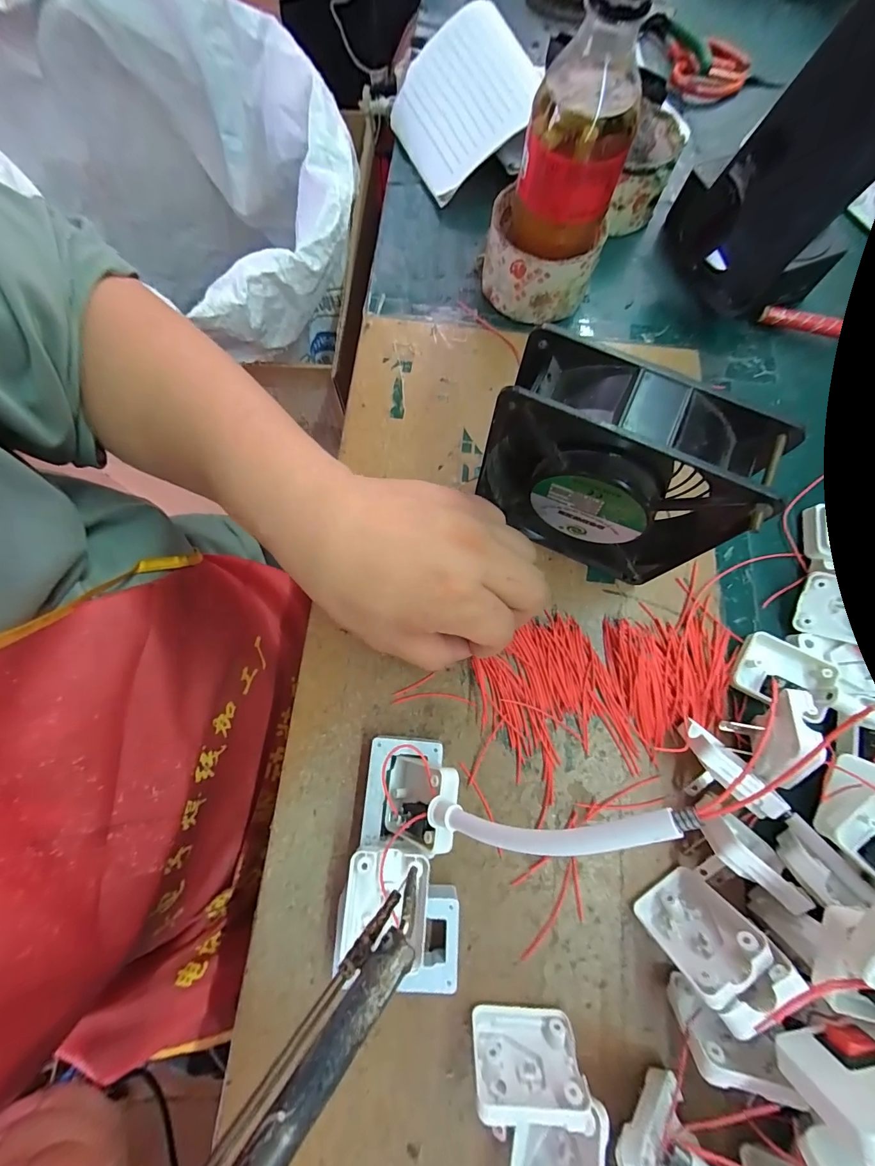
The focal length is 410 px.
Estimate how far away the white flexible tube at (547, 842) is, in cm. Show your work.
Edges: (427, 817), (696, 829)
Actual size ≈ 10.1 cm
Size in the image = √((696 − 427)² + (829 − 817)²) = 269 px
Distance from the camera = focal length × actual size / size in the image = 410 × 10.1 / 269 = 15.4 cm
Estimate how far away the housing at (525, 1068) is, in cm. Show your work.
Edges: (514, 1006), (514, 1128)
Actual size ≈ 5.6 cm
Size in the image = 1128 − 1006 = 122 px
Distance from the camera = focal length × actual size / size in the image = 410 × 5.6 / 122 = 18.8 cm
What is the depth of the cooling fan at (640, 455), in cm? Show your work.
Edges: (498, 394), (776, 513)
Actual size ≈ 16.1 cm
Size in the image = √((776 − 498)² + (513 − 394)²) = 302 px
Distance from the camera = focal length × actual size / size in the image = 410 × 16.1 / 302 = 21.9 cm
